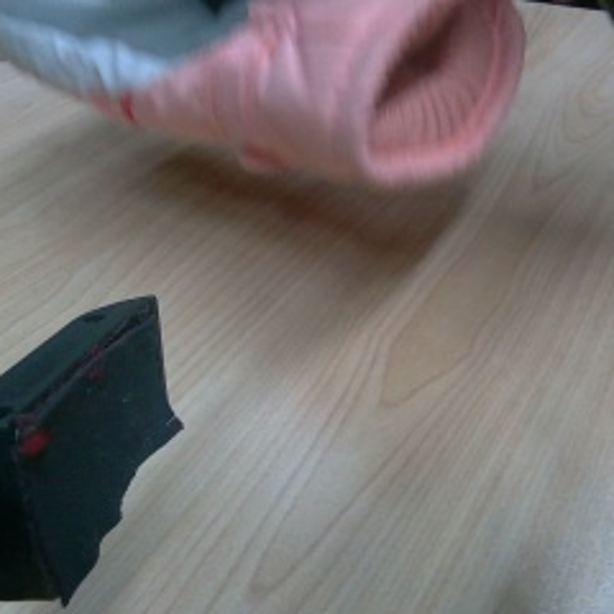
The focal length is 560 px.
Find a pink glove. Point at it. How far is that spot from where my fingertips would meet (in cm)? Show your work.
Where the fingertips would meet: at (405, 344), depth ≈ 11.4 cm
Pink glove: at (351, 90), depth ≈ 14.7 cm
Forward = object depth - fingertip depth = 14.7 - 11.4 = 3.3 cm
Right of the fingertips ≈ -1.1 cm
Down from the fingertips ≈ -6.5 cm
Total distance = √(forward² + right² + down²) = √(3.3² + (-1.1)² + (-6.5)²) = 7.4 cm
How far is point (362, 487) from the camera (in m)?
0.142
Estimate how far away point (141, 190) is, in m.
0.249
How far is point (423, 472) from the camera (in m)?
0.144
